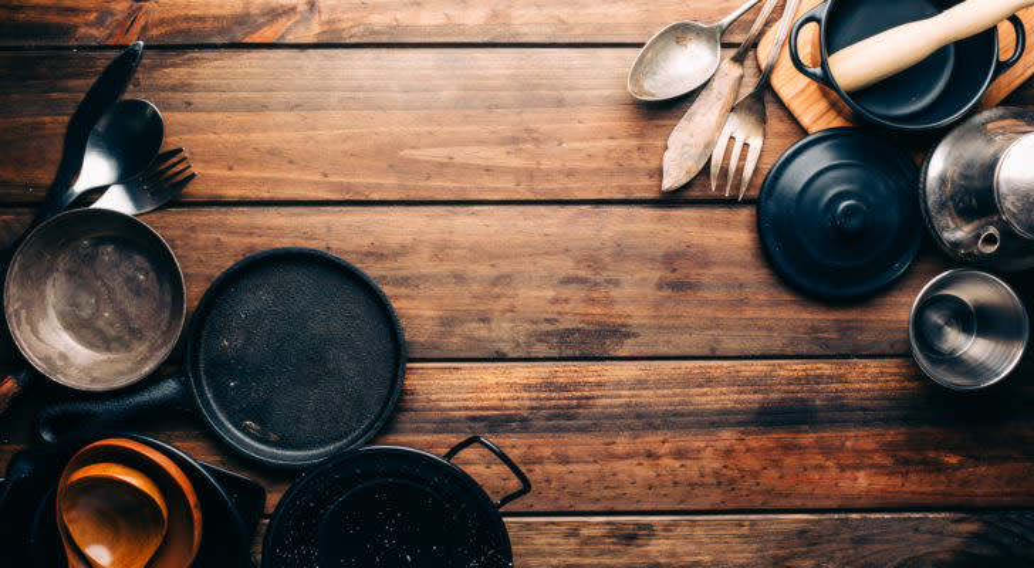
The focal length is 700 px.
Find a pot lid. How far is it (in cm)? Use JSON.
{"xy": [840, 213], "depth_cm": 45.4}
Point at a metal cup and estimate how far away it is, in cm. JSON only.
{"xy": [967, 330], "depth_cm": 48.4}
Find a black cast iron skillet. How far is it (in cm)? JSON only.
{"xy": [277, 362], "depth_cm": 47.4}
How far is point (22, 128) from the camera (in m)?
0.47
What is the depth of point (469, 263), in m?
0.48
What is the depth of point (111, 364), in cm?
46.6
